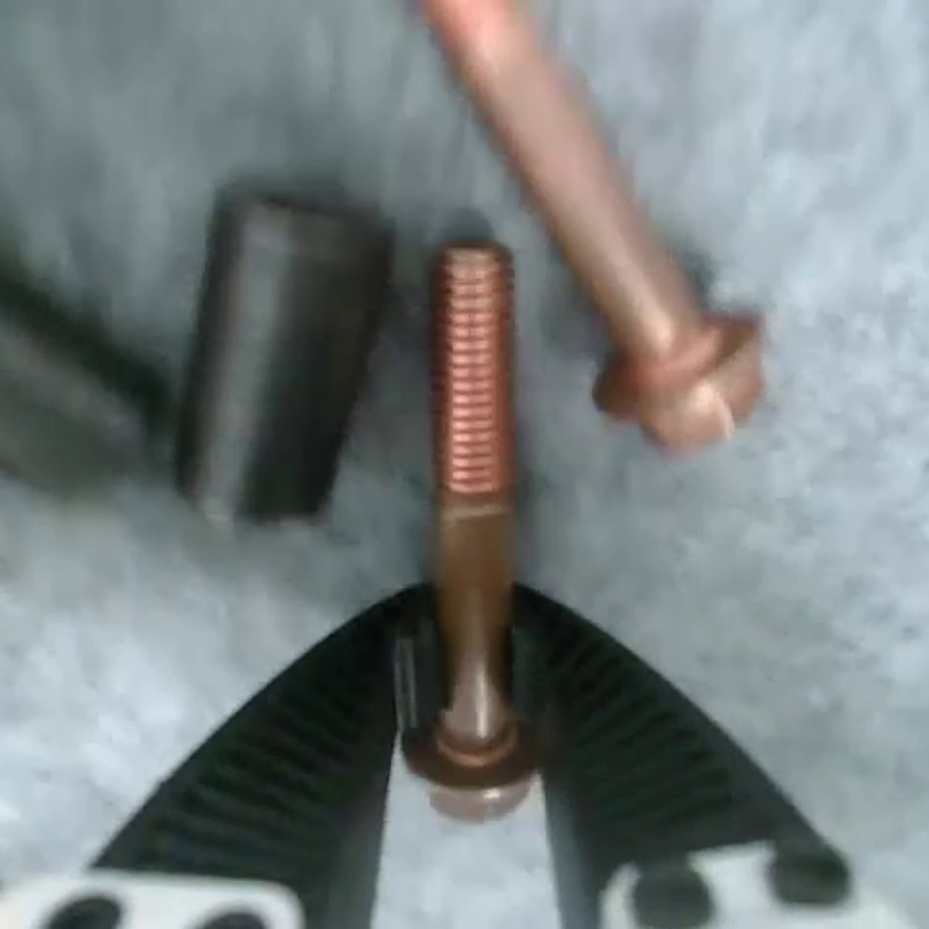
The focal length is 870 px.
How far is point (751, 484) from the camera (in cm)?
12.1
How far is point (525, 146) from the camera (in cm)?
8.7
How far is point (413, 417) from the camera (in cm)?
11.2
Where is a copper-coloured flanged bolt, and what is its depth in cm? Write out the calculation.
Location: (479, 763)
Edge pixels: (445, 249), (473, 819)
Size in pixels = √((473 - 445)² + (819 - 249)²) = 571 px
Real size ≈ 7.1 cm
Depth = focal length × real size / size in pixels = 870 × 7.1 / 571 = 10.8 cm
